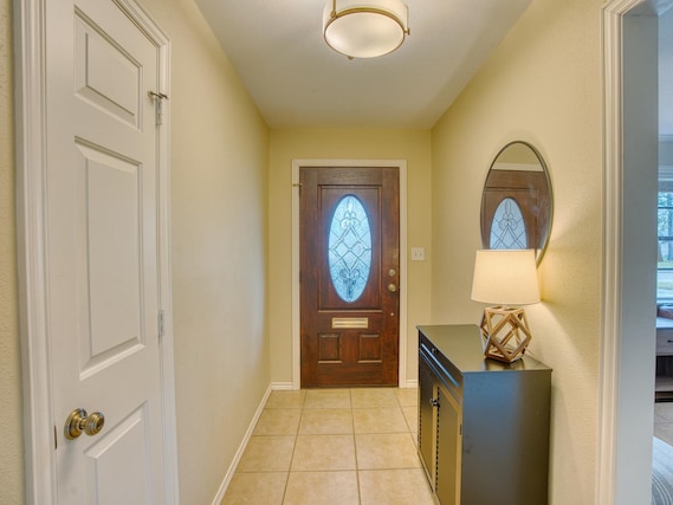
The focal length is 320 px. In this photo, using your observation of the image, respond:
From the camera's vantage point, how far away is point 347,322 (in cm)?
307

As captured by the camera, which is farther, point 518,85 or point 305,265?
point 305,265

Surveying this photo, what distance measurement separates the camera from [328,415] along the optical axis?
102 inches

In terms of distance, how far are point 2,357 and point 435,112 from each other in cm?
288

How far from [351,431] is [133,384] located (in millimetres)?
1769

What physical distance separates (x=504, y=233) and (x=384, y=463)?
157 centimetres

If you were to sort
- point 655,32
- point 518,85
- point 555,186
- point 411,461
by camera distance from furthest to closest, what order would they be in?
point 411,461
point 518,85
point 555,186
point 655,32

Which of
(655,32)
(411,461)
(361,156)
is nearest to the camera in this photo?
(655,32)

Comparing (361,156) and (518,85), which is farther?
(361,156)

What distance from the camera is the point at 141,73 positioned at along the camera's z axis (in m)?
1.11

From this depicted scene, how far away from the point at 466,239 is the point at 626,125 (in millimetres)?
1276

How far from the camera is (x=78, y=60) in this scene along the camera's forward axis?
837mm

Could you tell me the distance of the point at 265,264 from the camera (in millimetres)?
2951

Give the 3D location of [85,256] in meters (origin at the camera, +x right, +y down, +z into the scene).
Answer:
(-0.65, 0.01, 0.87)

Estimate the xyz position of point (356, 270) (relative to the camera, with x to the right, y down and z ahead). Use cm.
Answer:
(20, 17, 307)

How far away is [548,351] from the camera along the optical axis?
1369 mm

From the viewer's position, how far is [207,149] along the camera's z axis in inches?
65.2

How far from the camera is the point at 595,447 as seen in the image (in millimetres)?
1109

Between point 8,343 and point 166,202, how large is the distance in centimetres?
68

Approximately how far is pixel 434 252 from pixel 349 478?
1901 mm

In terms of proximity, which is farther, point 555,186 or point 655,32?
point 555,186

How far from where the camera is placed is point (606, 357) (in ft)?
3.52

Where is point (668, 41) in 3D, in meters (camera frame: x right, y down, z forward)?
(1.80, -1.14, 1.70)
